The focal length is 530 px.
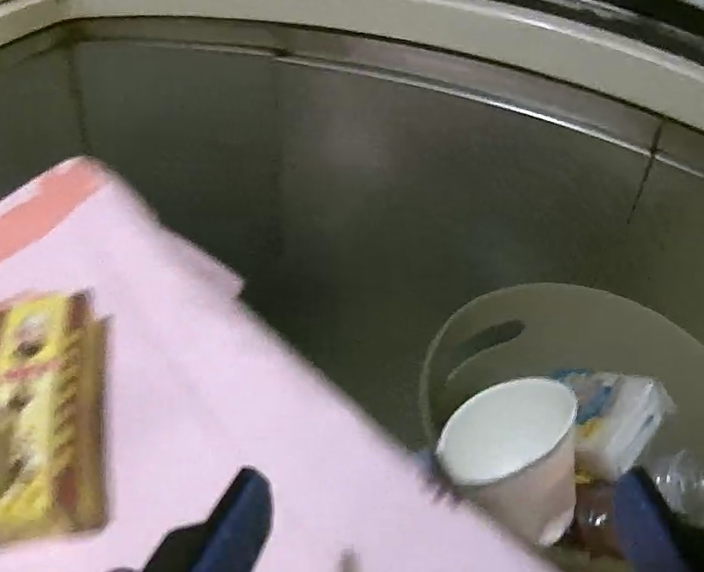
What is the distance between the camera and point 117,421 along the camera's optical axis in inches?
8.45

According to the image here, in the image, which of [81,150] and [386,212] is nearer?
[386,212]

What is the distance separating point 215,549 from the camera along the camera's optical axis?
0.087m

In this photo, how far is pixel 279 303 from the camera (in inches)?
27.86

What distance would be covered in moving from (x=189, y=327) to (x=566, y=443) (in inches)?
7.76

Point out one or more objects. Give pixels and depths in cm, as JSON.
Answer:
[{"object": "pink-and-white paper cup", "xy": [509, 458], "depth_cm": 24.2}, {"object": "blue-and-white packet", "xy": [618, 407], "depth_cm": 27.7}, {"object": "beige round bin", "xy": [607, 306], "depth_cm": 34.3}, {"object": "pink tablecloth", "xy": [320, 495], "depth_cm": 19.1}, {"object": "yellow box", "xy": [38, 423], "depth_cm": 18.4}]

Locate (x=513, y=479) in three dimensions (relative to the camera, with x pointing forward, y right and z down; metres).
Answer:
(0.236, 0.077, 0.094)

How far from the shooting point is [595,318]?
349 millimetres

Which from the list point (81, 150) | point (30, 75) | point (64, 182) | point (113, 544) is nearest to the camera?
point (113, 544)

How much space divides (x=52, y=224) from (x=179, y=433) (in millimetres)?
202

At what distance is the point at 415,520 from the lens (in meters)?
0.182

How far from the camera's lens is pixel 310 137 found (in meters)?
0.541

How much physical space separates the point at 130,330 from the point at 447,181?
0.336 m

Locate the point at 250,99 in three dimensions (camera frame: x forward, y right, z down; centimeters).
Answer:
(55.1, -11.6, -20.5)

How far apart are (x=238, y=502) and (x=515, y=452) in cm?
18.0

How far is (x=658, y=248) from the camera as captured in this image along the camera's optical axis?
0.416 metres

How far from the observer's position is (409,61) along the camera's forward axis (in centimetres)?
44.8

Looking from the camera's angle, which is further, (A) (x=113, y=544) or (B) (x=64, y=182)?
(B) (x=64, y=182)
